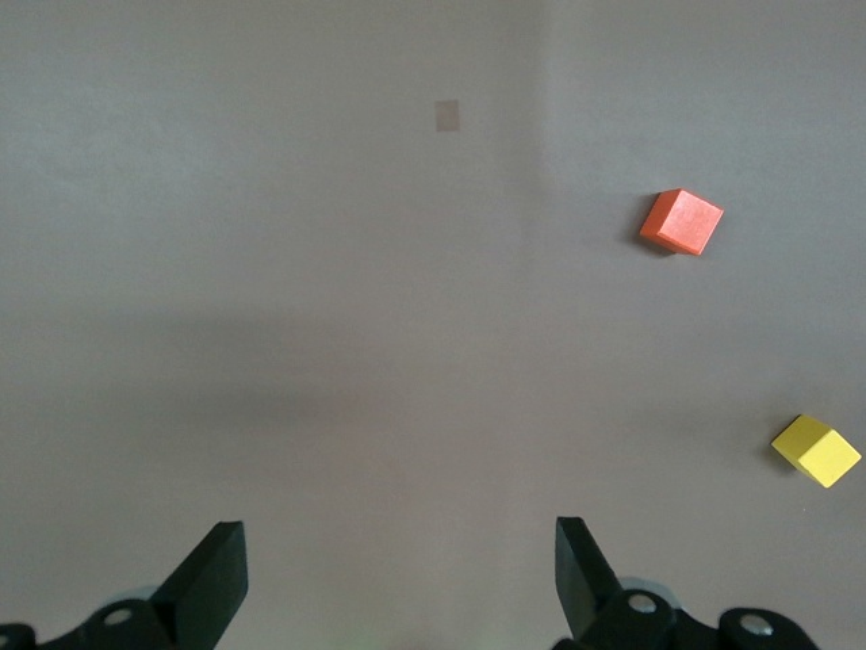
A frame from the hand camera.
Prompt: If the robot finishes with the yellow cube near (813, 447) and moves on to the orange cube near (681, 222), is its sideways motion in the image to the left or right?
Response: left

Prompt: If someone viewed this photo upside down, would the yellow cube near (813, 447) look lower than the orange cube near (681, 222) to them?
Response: no

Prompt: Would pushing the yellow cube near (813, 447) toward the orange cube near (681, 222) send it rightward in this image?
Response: no

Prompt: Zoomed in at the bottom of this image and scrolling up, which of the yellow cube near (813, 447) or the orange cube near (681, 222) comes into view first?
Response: the yellow cube

